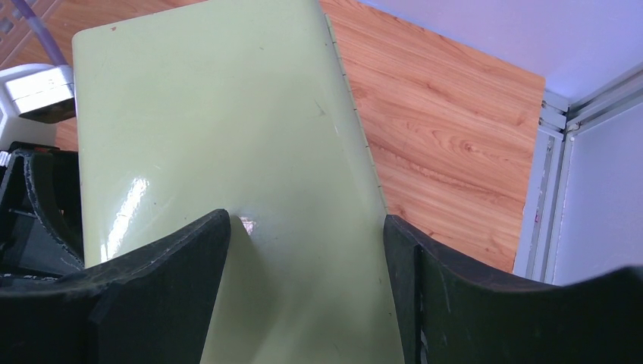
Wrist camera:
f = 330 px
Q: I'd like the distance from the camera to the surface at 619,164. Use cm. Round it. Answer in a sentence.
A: The camera sees the surface at 619,164 at a depth of 39 cm.
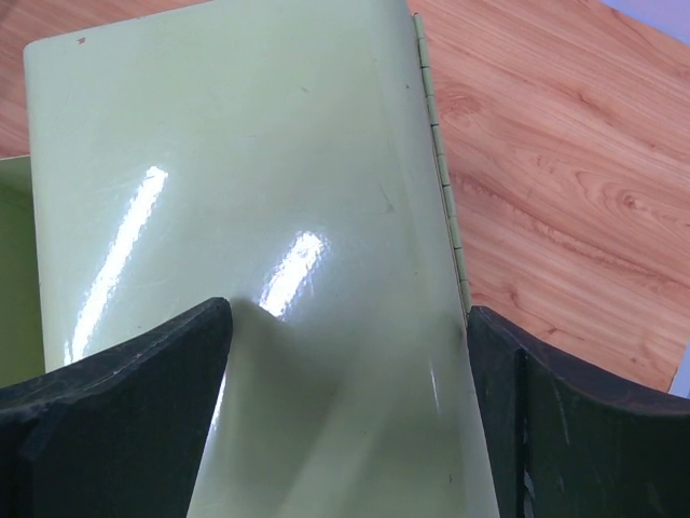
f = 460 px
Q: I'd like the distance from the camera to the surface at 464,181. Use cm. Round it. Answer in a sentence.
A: The camera sees the surface at 464,181 at a depth of 36 cm.
